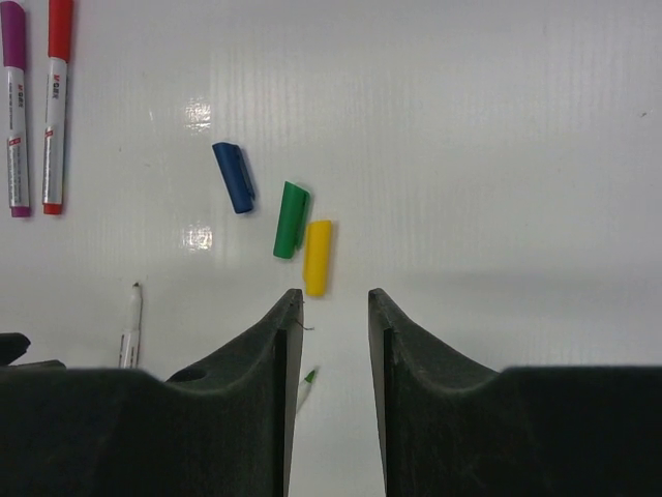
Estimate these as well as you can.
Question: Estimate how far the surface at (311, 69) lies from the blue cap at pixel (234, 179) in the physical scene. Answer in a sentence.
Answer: Between the blue cap at pixel (234, 179) and the surface at (311, 69), the distance is 2.9 inches.

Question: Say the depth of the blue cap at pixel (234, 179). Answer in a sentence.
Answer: Relative to the camera, the blue cap at pixel (234, 179) sits at a depth of 9.0 inches.

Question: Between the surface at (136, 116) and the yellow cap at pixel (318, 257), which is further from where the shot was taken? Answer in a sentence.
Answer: Comparing the yellow cap at pixel (318, 257) with the surface at (136, 116), the object at greater depth is the surface at (136, 116).

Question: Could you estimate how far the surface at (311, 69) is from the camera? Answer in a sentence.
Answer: The distance between the lens and the surface at (311, 69) is 8.8 inches.

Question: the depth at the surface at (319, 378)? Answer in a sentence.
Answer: From the lens, the surface at (319, 378) is about 9.1 inches away.

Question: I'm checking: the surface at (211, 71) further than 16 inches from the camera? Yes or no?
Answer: No.

